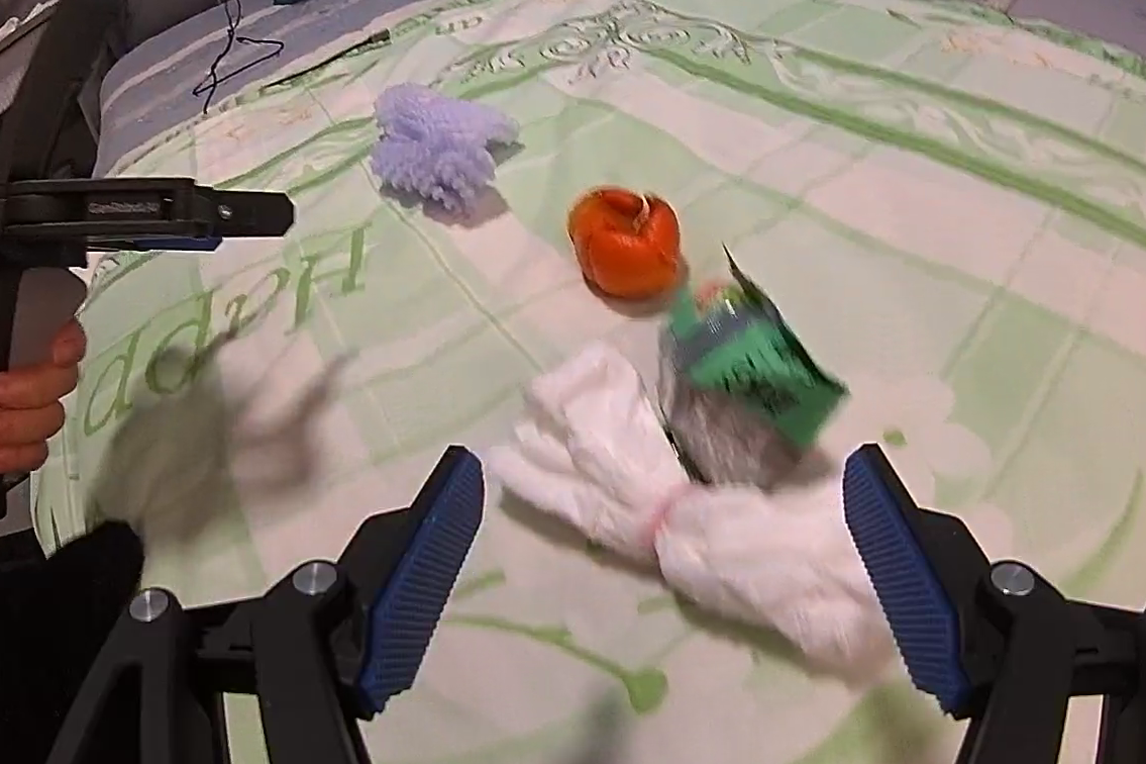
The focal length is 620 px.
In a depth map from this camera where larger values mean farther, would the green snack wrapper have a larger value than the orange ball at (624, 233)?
No.
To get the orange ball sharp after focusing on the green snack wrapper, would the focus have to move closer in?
No.
